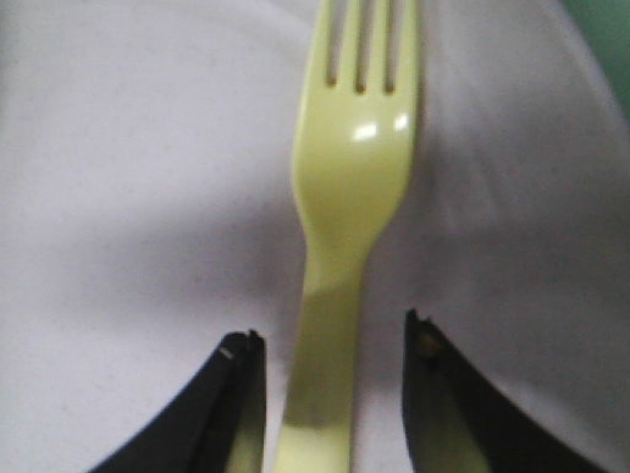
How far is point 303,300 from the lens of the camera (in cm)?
13.2

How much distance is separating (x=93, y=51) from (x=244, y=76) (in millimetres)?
35

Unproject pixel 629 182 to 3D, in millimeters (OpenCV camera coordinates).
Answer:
(60, -10, 115)

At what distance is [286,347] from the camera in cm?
14.6

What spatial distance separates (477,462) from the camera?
72 mm

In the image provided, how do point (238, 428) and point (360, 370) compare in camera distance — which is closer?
point (238, 428)

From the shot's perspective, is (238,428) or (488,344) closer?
(238,428)

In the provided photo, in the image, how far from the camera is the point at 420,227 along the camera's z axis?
0.448 ft

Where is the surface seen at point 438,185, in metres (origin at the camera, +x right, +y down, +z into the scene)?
(0.028, -0.011, 0.134)

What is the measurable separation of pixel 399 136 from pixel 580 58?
0.038 meters

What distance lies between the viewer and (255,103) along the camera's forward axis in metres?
0.134

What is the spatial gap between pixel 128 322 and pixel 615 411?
109mm

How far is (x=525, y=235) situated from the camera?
0.129 m

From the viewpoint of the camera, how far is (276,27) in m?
0.130

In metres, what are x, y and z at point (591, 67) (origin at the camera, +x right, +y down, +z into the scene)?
(0.055, -0.034, 0.119)

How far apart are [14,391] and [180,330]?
47 mm

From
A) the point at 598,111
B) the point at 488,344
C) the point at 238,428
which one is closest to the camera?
the point at 238,428

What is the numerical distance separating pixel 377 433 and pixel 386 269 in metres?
0.041

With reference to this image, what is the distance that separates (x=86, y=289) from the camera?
0.148 metres

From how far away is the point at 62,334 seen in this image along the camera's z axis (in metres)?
0.151

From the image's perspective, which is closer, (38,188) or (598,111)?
(598,111)

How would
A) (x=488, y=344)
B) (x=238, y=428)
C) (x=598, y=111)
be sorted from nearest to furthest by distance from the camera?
(x=238, y=428), (x=598, y=111), (x=488, y=344)
